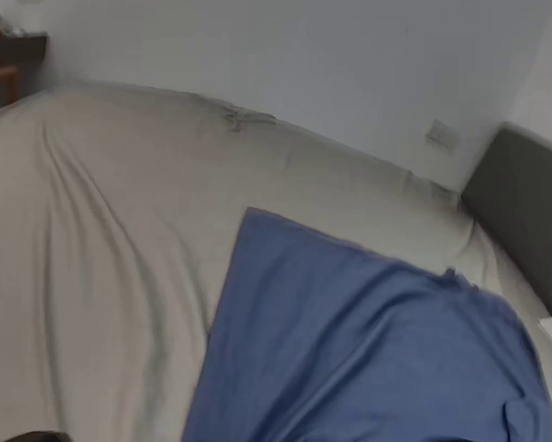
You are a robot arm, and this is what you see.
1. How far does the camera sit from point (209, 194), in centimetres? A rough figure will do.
Around 59 centimetres.
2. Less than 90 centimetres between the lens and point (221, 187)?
yes
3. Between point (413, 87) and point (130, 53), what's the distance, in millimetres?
It's about 1277 millimetres.
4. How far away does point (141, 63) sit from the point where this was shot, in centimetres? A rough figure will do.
Estimated at 126 centimetres.
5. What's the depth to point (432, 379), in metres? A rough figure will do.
I'd say 0.37 metres.
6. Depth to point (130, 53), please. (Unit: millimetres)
About 1233 millimetres.
